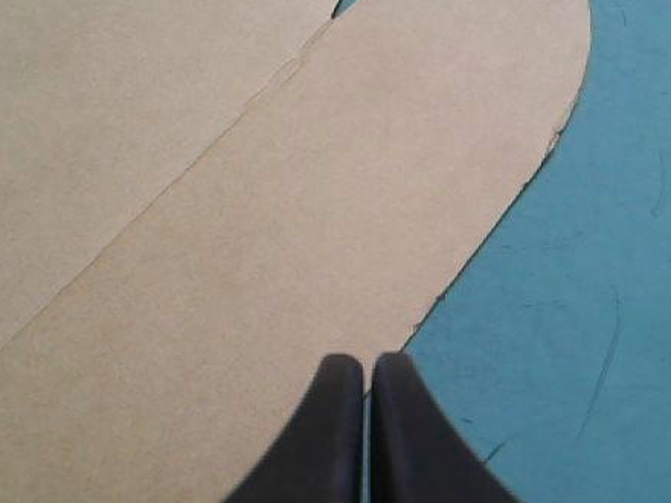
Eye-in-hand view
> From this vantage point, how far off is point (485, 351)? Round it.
0.24 m
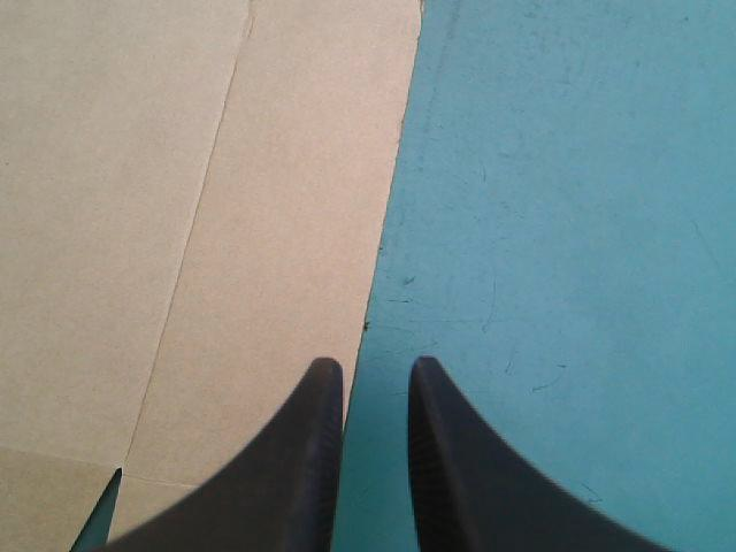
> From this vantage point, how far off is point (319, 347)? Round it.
0.29 m
